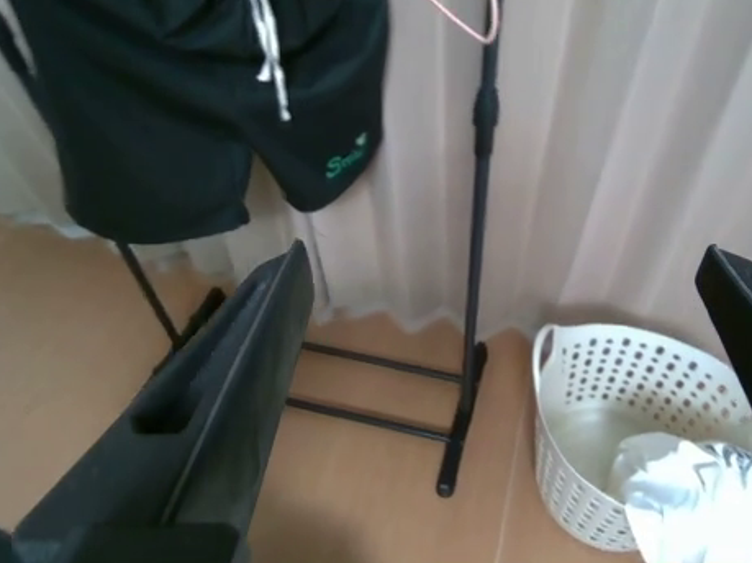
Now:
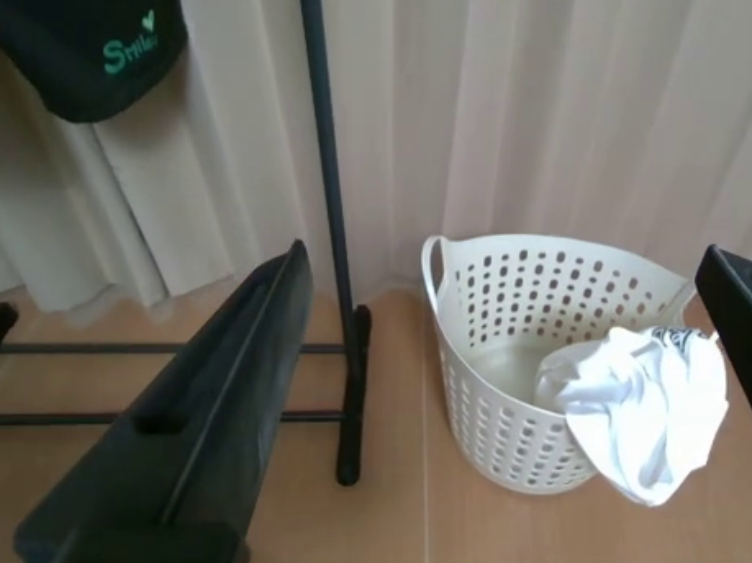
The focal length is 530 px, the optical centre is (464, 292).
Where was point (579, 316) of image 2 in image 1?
[668, 400]
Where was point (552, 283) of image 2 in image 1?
[649, 368]
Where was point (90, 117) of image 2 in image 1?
[312, 207]
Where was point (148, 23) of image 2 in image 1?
[360, 141]
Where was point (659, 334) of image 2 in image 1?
[727, 453]
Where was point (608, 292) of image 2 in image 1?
[698, 389]
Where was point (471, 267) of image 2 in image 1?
[577, 345]
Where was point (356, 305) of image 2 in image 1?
[477, 341]
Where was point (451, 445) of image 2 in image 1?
[532, 485]
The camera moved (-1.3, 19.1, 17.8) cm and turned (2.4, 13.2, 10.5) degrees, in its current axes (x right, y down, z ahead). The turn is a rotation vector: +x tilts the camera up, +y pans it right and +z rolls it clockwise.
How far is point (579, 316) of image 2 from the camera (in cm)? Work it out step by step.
Match in image 1: (668, 400)
Lens distortion: small
Corrected for the turn = (668, 400) rotated by (-2.4, -13.2, -10.5) degrees = (556, 390)
Parallax in y = 390 - 316 = 74 px
Pixels from centre = 390 - 292 = 98 px
Depth = (focal length * move down - pixels from centre * move ahead) / parallax = (530 * 19.1 - 98 * 17.8) / 74 = (10123 - 1744.4) / 74 = 8378.6 / 74 = 113.2 cm
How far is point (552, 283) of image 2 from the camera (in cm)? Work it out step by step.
Match in image 1: (649, 368)
Lens distortion: small
Corrected for the turn = (649, 368) rotated by (-2.4, -13.2, -10.5) degrees = (533, 364)
Parallax in y = 364 - 283 = 81 px
Pixels from centre = 364 - 292 = 72 px
Depth = (focal length * move down - pixels from centre * move ahead) / parallax = (530 * 19.1 - 72 * 17.8) / 81 = (10123 - 1281.6) / 81 = 8841.4 / 81 = 109.2 cm
